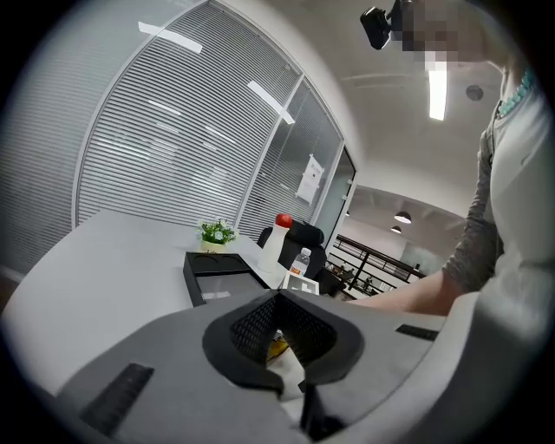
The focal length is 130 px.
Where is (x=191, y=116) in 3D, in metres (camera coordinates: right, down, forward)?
(-0.535, -0.646, 0.574)

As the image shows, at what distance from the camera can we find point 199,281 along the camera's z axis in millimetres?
298

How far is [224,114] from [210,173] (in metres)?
0.411

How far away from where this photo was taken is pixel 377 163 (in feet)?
7.393

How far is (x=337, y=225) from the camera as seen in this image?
2.570m

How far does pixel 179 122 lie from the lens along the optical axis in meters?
0.547

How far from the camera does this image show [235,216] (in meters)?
1.011

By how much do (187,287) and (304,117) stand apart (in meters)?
1.609

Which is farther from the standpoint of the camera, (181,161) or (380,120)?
(380,120)

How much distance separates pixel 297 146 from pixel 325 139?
0.570 meters

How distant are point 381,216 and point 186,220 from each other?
533.0 cm

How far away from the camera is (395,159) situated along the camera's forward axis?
79.26 inches

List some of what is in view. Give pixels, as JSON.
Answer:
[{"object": "grey sleeve", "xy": [486, 252]}]

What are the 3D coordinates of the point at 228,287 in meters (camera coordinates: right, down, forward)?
(-0.142, 0.182, 0.330)

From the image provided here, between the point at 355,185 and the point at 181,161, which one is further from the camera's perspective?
the point at 355,185

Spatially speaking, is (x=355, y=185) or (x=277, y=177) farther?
(x=355, y=185)

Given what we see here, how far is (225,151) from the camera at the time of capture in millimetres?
795

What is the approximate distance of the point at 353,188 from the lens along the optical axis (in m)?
2.482
